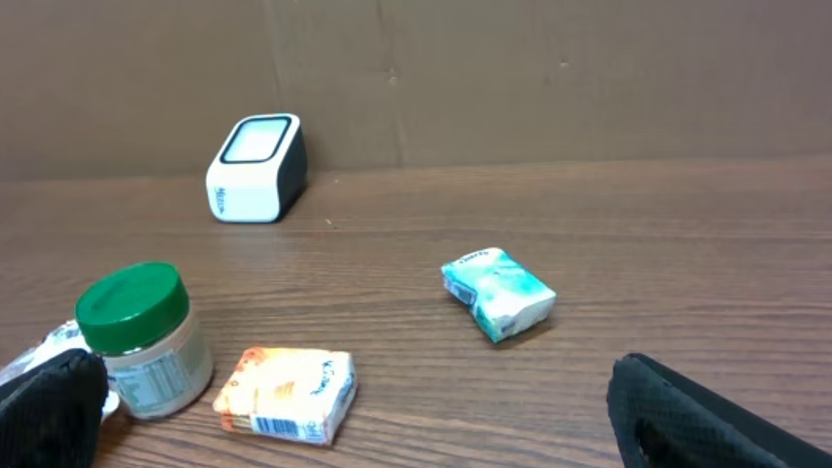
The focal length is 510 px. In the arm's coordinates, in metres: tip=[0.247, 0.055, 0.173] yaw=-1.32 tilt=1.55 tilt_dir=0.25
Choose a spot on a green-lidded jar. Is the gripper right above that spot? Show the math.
Green-lidded jar: pixel (136, 317)
Spot straight below the gripper: below the image
Gap right in the image ≈ -0.156 m
Gap up in the image ≈ 0.169 m
Image right, in the arm's axes = (cos(yaw), sin(yaw)) = (cos(-1.32), sin(-1.32)) = (0.248, -0.969)
Image up, in the arm's axes = (-sin(yaw), cos(yaw)) = (0.969, 0.248)
Move = gap right * image right + gap up * image up = -0.156 * (0.248, -0.969) + 0.169 * (0.969, 0.248) = (0.125, 0.193) m
New position = tip + move = (0.247, 0.055) + (0.125, 0.193) = (0.372, 0.248) m
Distance to move = sqrt(0.125^2 + 0.193^2) = 0.230 m
Lined up (within 0.02 m)? 0.230 >= 0.02, so no
